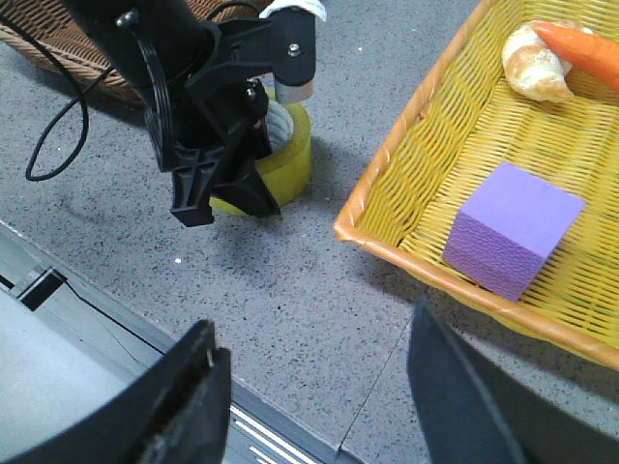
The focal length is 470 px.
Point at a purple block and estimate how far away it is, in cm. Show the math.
Position in the image: (508, 229)
Opposite edges: (473, 278), (542, 179)
Size in the image = √((542 − 473)² + (278 − 179)²) = 121 px
Physical size ≈ 8.1 cm
Depth = focal length × physical size ÷ size in the image = 470 × 8.1 ÷ 121 = 31.5 cm
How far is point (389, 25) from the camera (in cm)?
56.2
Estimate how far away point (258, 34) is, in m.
0.27
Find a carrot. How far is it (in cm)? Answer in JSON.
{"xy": [594, 53], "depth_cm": 41.1}
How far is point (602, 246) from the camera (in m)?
0.36
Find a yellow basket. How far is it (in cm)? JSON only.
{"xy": [462, 125], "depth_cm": 42.9}
